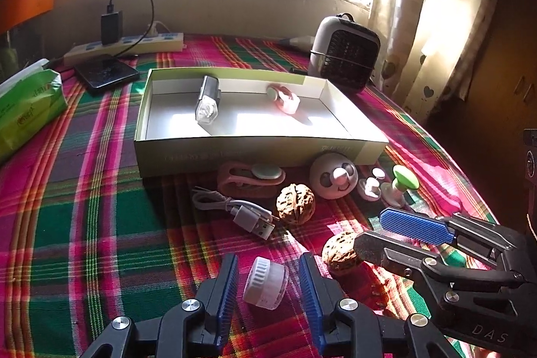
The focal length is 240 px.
- required jaw opening for the small white ribbed cap (inches): 0.8
- viewer distance to the power strip (inches): 12.4
- the phone camera distance (inches): 10.2
- the pale green disc camera depth (inches): 6.8
